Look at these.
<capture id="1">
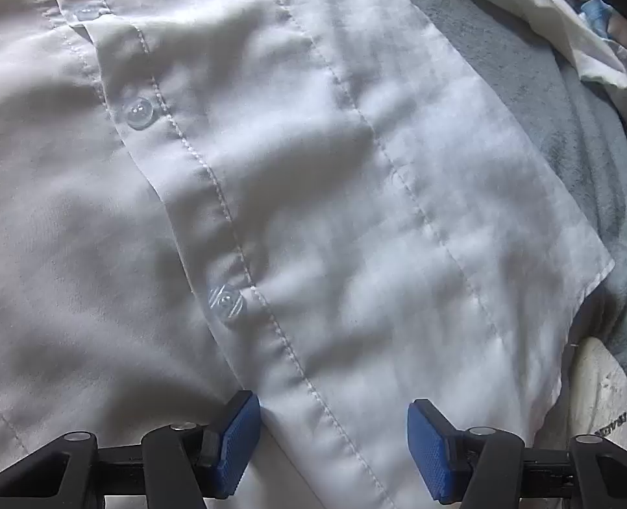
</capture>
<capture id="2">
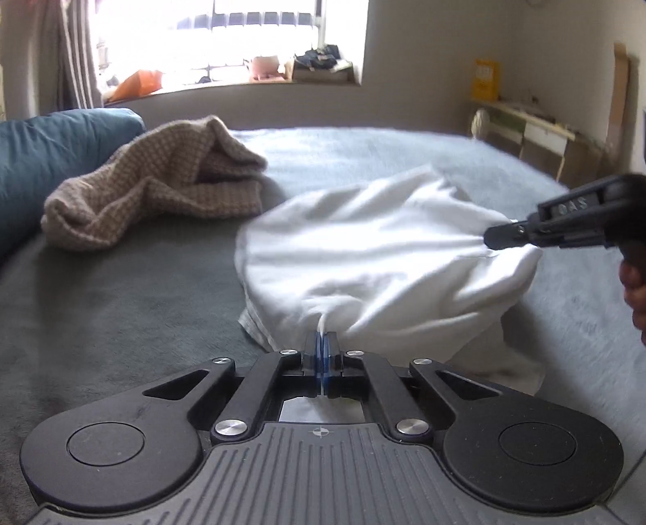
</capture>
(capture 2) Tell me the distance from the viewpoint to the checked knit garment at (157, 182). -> about 14.9 in
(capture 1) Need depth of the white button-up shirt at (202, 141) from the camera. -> about 6.7 in
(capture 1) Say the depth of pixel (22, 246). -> about 4.9 in
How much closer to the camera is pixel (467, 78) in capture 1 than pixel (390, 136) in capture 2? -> 24.9 in
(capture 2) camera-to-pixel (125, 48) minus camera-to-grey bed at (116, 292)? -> about 44.9 in
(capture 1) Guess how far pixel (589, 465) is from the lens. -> about 3.0 in
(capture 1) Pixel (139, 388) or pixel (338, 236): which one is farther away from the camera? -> pixel (338, 236)
